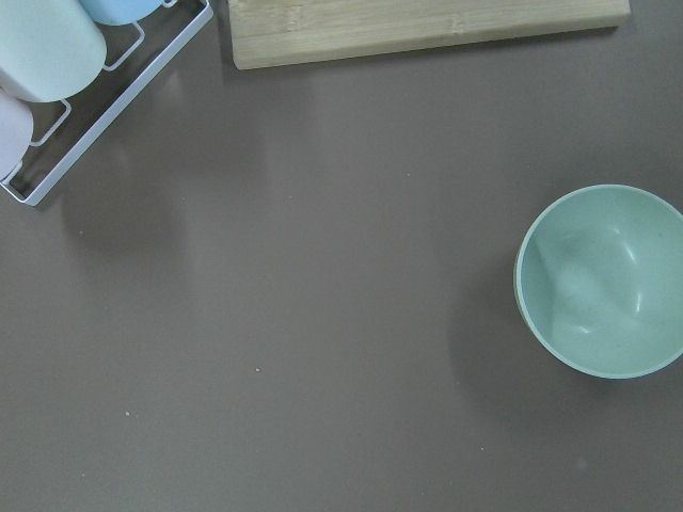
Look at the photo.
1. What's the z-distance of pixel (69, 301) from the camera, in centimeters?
40.7 cm
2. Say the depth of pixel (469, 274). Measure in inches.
15.9 in
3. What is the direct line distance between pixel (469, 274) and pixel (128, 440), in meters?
0.304 m
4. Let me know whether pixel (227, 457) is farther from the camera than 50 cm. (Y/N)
N
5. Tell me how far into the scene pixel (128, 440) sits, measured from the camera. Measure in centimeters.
39.6 cm
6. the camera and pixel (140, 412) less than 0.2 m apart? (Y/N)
N
